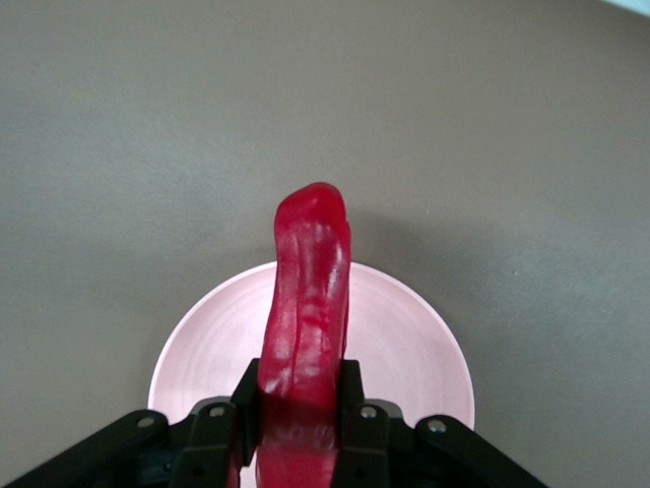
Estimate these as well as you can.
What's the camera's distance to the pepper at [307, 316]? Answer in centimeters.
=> 13.0
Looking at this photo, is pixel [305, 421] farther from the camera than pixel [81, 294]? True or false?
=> false
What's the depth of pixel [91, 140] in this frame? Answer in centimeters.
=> 24.5
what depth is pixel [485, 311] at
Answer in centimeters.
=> 26.0
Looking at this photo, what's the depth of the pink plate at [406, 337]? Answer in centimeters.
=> 24.9
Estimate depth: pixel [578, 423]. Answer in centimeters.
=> 26.8
